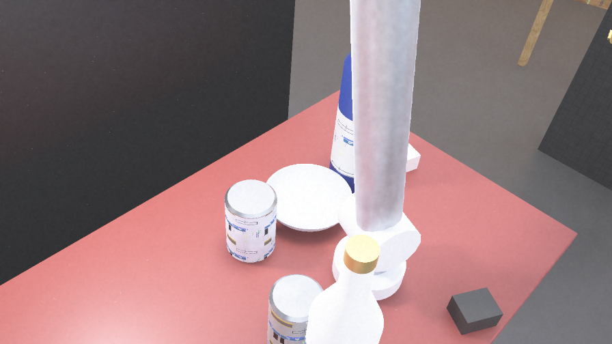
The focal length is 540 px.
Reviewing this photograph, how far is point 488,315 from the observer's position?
736 mm

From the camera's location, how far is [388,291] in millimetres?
765

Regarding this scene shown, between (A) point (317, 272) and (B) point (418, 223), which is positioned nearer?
(A) point (317, 272)

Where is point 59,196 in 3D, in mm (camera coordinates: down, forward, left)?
(43, 952, 435)

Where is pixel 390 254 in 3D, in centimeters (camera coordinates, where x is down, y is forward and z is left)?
(11.0, 71.4, -11.2)

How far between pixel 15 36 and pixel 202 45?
340 mm

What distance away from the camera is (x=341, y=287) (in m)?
0.492

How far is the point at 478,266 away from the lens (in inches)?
32.86

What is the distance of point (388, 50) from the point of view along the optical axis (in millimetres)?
483

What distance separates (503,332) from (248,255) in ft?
4.258

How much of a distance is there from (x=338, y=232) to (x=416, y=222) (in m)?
0.134

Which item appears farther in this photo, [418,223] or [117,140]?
[117,140]

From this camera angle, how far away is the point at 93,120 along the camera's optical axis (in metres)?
0.918

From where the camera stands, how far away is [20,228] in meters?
0.928

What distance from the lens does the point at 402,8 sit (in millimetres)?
454

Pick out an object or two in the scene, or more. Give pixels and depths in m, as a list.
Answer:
- bowl (309, 196): 0.909 m
- can (251, 220): 0.737 m
- block (474, 310): 0.740 m

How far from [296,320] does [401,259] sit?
0.195 m
